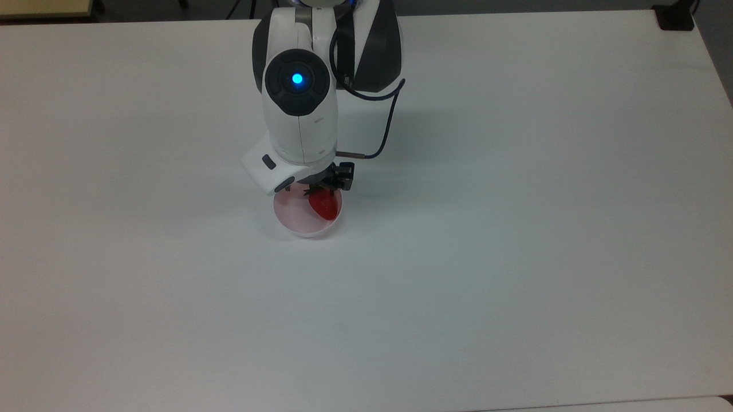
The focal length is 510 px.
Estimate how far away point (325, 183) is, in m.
0.79
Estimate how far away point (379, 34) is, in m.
0.59
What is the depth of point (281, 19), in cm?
59.0
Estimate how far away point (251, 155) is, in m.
0.67
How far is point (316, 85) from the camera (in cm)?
53.5
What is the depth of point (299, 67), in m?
0.54
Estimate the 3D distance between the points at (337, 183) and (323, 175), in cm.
9.3
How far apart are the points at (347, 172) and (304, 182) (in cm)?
7.3
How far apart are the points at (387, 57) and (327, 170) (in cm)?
20.1
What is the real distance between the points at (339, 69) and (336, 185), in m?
0.26
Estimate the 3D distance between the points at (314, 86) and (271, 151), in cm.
15.3
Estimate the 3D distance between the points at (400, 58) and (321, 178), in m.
0.21
